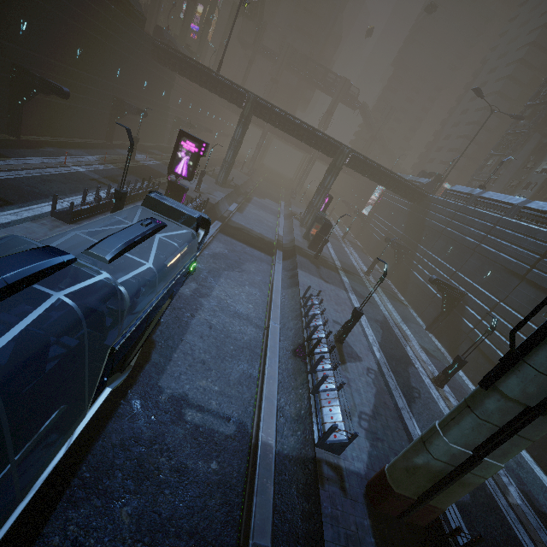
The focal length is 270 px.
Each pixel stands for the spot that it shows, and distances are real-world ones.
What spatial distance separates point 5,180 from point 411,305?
3564 centimetres

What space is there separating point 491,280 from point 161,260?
26.3m

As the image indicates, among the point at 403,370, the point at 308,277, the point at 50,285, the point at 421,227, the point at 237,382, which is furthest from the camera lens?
the point at 421,227

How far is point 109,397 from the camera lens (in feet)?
29.9

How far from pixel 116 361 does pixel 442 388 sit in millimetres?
19356

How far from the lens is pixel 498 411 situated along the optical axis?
6.89 m

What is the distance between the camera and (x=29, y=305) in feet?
19.7

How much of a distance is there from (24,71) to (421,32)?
327 ft

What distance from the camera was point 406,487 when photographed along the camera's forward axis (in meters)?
8.24

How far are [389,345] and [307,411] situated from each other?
11.0 m

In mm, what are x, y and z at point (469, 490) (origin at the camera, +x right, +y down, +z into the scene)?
(5855, 6467, 8164)

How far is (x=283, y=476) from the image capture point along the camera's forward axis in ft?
30.6

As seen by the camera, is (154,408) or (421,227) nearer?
(154,408)

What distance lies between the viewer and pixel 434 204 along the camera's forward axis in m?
35.1

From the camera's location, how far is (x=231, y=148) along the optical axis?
36.4 metres

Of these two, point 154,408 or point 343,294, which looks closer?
point 154,408

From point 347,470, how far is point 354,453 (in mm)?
887

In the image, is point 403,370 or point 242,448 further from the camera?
point 403,370

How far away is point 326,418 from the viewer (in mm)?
10664

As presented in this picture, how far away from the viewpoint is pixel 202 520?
24.7 ft

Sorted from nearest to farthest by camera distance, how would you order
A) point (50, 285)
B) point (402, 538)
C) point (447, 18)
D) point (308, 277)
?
point (50, 285), point (402, 538), point (308, 277), point (447, 18)

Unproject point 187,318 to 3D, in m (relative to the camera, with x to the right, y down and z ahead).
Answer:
(-4.44, 2.32, 14.14)

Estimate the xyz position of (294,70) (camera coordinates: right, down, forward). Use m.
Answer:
(5.50, -53.30, 71.81)
